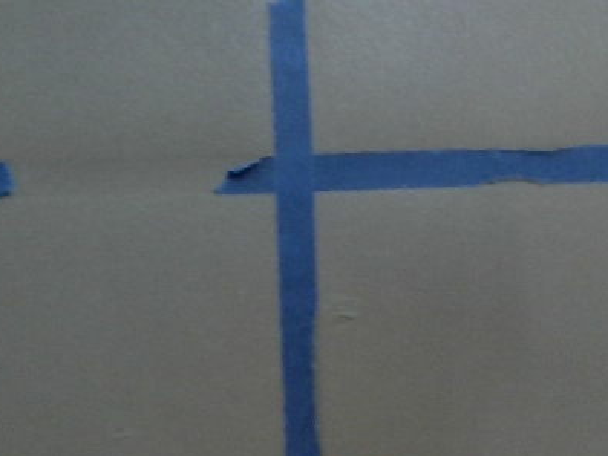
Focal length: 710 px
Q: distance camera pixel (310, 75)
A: 18.7 cm
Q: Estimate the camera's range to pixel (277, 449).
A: 17.8 cm
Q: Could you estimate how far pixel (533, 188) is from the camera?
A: 18.7 cm
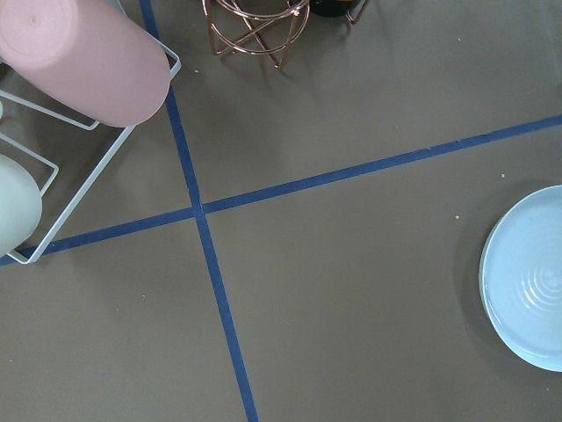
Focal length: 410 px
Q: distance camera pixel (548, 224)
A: 41.3 cm
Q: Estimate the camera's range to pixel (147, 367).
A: 36.7 cm
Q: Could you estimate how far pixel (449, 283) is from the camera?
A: 40.4 cm
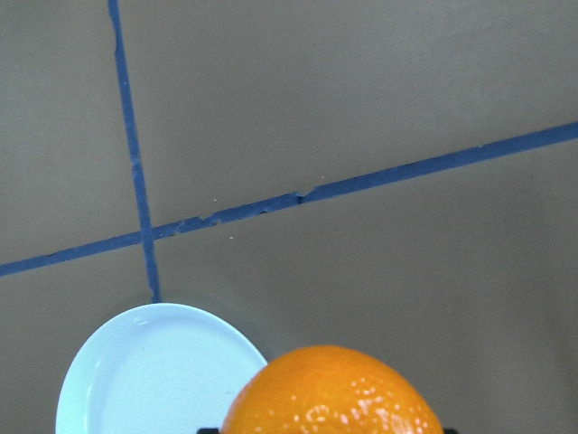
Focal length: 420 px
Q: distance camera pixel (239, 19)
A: 32.5 cm
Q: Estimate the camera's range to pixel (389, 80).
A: 28.7 cm
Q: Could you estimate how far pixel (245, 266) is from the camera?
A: 30.3 cm
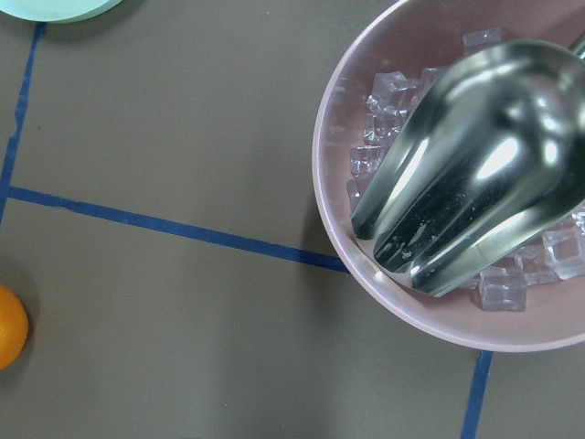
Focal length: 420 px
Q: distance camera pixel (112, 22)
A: 34.9 cm
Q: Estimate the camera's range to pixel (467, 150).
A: 23.5 cm
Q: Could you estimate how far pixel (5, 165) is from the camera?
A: 35.5 cm
